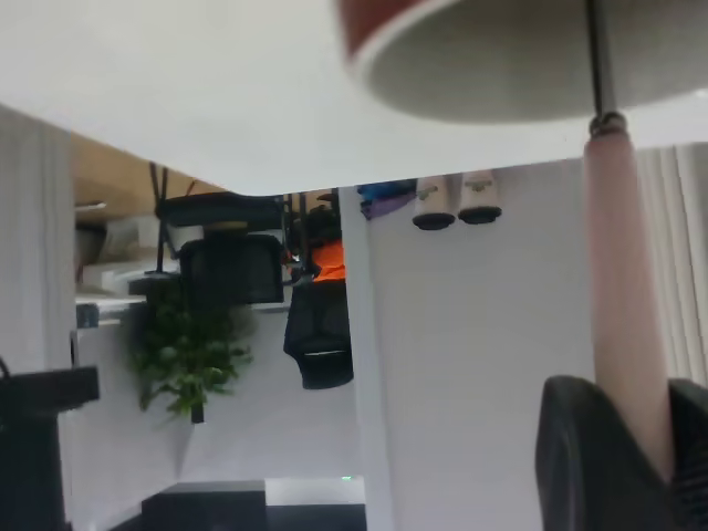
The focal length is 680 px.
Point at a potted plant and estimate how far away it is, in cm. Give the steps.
Location: (188, 356)
Edge pixels: (138, 338), (242, 365)
Span in the image = √((242 - 138)² + (365 - 338)²) = 107 px
Actual span ≈ 58.1 cm
Depth = focal length × actual span / span in the image = 680 × 58.1 / 107 = 369.2 cm
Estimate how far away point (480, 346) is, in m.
1.710
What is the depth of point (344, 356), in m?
3.220
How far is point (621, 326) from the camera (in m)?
0.113
